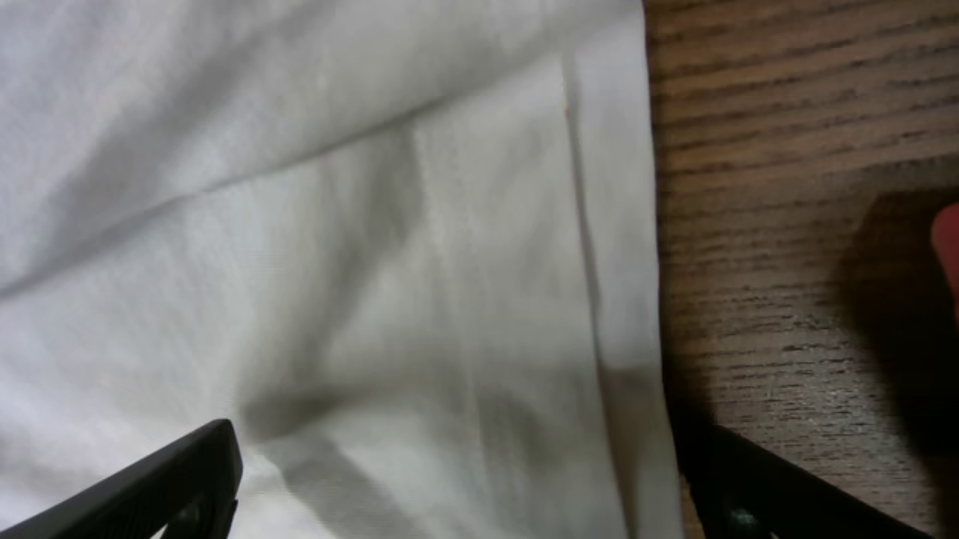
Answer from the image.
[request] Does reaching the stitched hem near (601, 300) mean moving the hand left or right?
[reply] right
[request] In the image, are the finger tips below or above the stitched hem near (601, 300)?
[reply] In the image, the finger tips are below the stitched hem near (601, 300).
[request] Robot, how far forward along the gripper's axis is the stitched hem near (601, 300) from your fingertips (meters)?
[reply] Around 0.008 m to go.
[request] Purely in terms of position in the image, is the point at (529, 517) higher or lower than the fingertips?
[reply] The point at (529, 517) is lower in the image.
